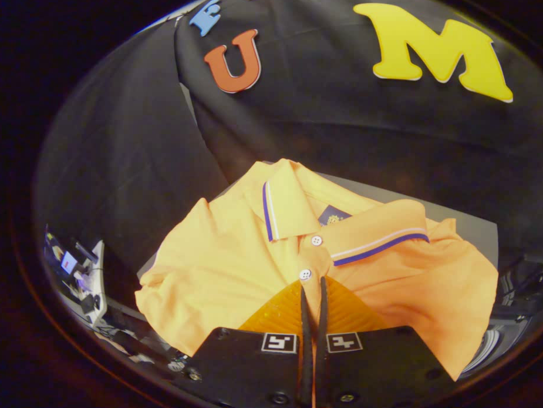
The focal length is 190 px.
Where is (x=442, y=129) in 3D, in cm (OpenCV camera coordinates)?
(41.6, -23.1, 29.4)

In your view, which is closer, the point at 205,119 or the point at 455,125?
the point at 455,125

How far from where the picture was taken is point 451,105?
225mm

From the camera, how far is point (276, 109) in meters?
0.591

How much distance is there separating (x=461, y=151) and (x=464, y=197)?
212 mm

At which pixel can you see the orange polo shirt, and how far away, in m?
(217, 269), 0.171 m

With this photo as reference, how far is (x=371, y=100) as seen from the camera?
0.373 metres

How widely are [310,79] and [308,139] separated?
25.5cm

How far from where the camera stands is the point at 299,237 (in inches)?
6.61

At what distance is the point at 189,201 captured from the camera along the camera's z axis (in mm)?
961

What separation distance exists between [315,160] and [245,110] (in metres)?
0.373

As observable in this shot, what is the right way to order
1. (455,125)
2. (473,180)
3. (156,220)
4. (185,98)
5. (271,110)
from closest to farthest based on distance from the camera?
(455,125) → (473,180) → (271,110) → (185,98) → (156,220)

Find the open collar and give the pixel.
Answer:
[377,237]

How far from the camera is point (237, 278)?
0.159m

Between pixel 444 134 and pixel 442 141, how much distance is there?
0.093 feet

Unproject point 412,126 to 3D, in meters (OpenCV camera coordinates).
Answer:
(0.352, -0.245, 0.352)

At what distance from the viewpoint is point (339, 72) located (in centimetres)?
35.7

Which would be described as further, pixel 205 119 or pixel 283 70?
pixel 205 119

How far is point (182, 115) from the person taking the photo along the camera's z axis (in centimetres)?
76.3
